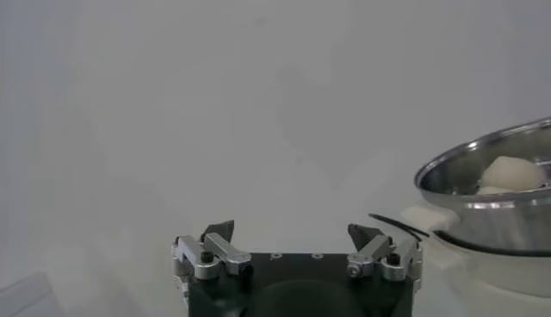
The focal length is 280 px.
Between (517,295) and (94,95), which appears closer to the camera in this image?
(517,295)

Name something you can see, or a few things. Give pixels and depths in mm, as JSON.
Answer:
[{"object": "steamer", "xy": [486, 186], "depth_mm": 454}, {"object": "baozi", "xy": [515, 173], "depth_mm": 424}]

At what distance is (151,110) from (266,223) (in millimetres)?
362

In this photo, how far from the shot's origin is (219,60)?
629 mm

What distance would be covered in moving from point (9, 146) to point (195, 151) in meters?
0.412

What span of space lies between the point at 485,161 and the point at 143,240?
71.8cm

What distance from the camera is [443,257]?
0.396 meters

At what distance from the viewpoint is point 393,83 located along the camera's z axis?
0.642 metres

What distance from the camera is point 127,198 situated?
0.637 m

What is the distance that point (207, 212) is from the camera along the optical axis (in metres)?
0.646

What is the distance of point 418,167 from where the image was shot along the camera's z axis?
65.9 cm

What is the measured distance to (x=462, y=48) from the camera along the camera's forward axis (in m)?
0.640

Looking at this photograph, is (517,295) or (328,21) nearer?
(517,295)

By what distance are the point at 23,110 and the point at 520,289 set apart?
94.3cm

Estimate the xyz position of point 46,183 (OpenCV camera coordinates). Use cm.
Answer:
(-51.9, 5.5, 63.1)

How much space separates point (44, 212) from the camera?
0.635 m

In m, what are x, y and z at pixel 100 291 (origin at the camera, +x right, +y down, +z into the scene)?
(-0.407, 0.303, 0.646)
